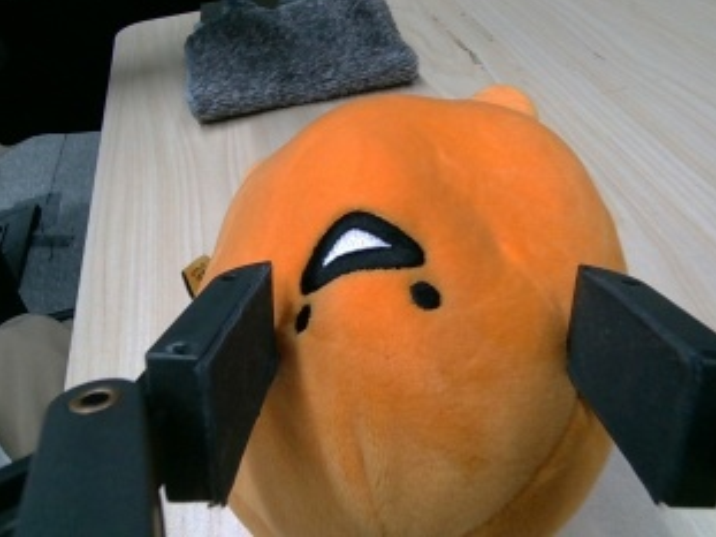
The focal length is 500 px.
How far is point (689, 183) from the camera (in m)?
0.257
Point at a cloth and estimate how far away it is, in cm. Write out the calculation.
Location: (316, 49)
Opposite edges: (187, 62), (395, 23)
Apparent size = √((395 - 187)² + (62 - 23)²) = 212 px
True size ≈ 15.0 cm
Distance from the camera = focal length × true size / apparent size = 500 × 15.0 / 212 = 35.4 cm
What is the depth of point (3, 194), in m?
1.403
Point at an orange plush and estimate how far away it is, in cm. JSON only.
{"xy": [422, 215], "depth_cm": 9.5}
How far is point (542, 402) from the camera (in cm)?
8.9
